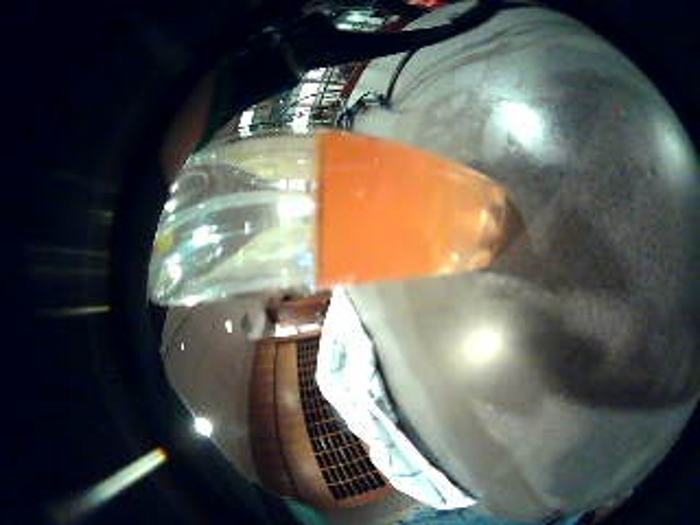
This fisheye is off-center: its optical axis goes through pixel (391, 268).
(1) Give me the depth of the point at [381, 414].
Solution: 6.8 in.
(2) Which of the point at [397, 394] or the point at [460, 327] is the shorter distance from the camera?
Solution: The point at [460, 327].
(3) From where this photo was taken, how far away is the point at [504, 313]?
Solution: 2.4 in.
(4) From where this photo was taken, how far away is the point at [460, 202]?
Solution: 1.6 in.
(5) which of the point at [484, 292] and the point at [418, 340] does the camera see from farther away
Solution: The point at [418, 340].
(6) So how far is the point at [504, 313] from the point at [460, 202]?
Solution: 2.0 in.
